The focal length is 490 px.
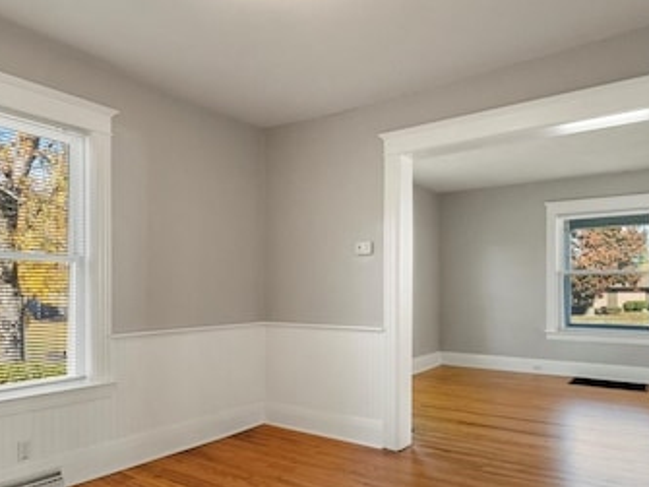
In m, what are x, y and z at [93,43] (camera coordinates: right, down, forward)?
(-1.39, -1.17, 3.12)

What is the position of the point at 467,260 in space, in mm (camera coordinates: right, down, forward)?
(2160, 311, 7349)

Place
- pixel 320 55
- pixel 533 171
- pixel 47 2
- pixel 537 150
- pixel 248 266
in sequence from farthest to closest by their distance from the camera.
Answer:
pixel 533 171
pixel 537 150
pixel 248 266
pixel 320 55
pixel 47 2

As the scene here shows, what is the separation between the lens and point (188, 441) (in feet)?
11.8

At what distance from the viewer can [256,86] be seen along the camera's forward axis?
145 inches

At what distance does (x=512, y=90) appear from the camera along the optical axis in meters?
3.32

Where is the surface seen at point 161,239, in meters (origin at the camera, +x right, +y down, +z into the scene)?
(-1.19, 0.00, 3.61)

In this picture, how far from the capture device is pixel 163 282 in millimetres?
3589

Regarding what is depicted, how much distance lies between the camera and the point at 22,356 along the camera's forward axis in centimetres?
284

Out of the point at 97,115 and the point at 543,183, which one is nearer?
the point at 97,115

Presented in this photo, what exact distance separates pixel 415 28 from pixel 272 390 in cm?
304

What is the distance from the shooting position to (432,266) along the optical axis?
7.44 m

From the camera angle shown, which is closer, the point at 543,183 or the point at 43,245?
the point at 43,245

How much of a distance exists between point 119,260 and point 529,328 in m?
5.57

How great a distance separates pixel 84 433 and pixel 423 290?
513cm

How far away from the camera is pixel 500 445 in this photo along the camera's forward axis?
358 cm

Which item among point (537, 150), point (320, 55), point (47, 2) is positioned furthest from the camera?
point (537, 150)

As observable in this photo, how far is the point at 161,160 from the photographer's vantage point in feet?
12.1

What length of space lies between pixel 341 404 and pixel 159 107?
2652 mm

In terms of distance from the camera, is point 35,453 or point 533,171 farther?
point 533,171

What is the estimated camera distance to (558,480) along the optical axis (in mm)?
2884

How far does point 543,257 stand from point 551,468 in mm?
4133

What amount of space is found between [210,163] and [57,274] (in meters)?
1.49
